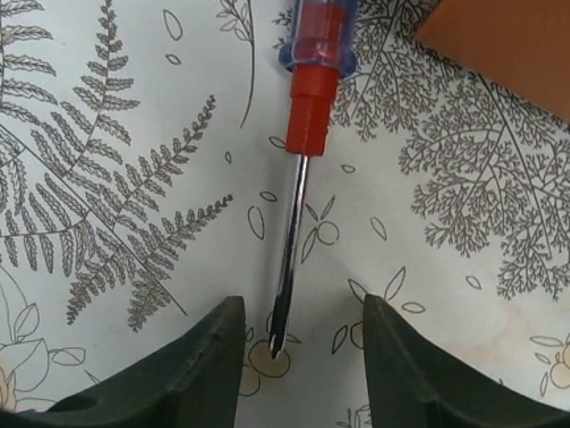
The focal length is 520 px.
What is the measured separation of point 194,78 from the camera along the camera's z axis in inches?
5.86

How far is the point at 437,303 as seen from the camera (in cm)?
15.1

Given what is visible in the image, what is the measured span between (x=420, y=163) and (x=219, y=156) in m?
0.058

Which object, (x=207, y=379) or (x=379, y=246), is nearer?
(x=207, y=379)

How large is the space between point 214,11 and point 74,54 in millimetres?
41

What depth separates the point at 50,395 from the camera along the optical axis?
15.5cm

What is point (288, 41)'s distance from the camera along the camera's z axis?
0.480ft

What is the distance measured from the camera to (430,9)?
5.78 inches

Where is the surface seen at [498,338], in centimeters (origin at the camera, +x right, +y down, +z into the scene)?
(6.4, 3.8, 15.2)

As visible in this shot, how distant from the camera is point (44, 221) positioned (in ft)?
0.498

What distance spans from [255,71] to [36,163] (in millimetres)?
67

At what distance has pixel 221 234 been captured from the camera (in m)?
0.151

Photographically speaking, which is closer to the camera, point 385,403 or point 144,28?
point 385,403

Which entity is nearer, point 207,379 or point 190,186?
point 207,379

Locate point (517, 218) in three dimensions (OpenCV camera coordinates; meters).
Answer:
(0.069, 0.001, 0.149)

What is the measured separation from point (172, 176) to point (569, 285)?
0.400 feet

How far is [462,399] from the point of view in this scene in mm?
74

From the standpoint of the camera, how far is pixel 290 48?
142 mm

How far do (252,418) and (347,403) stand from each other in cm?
2.9

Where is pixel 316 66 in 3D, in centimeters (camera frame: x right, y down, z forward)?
(0.8, -3.7, 13.2)

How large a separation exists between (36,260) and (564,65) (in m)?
0.147
